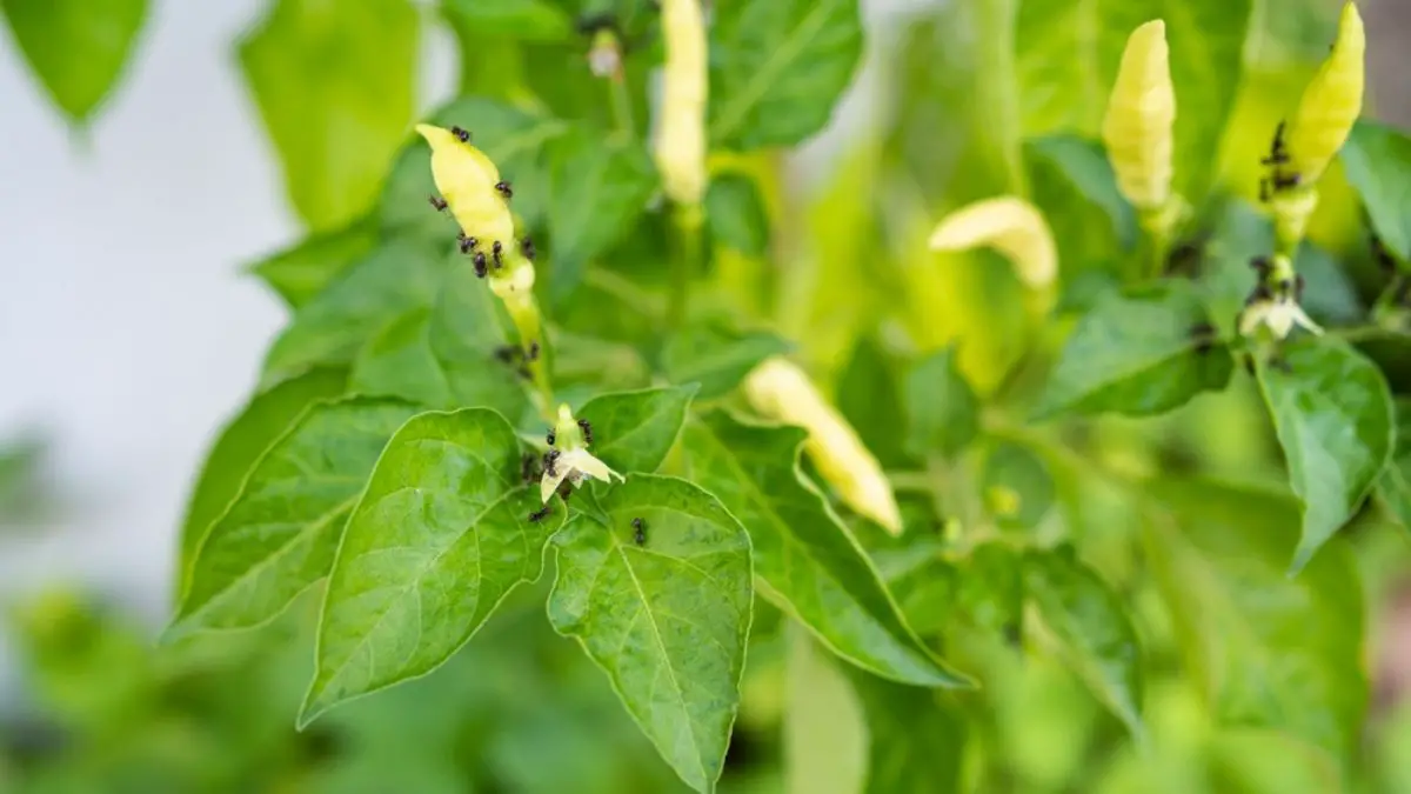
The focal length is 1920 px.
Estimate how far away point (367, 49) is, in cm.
38.0
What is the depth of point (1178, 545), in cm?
33.2
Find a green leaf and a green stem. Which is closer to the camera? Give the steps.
Green leaf: at (426, 555), depth ≈ 22.9 cm
Green stem: at (683, 261), depth ≈ 31.0 cm
Compare the depths: 22.9 < 31.0
Closer to the camera: green leaf
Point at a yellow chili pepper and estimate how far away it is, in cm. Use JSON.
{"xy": [1142, 119], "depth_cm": 27.1}
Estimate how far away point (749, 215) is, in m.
0.311
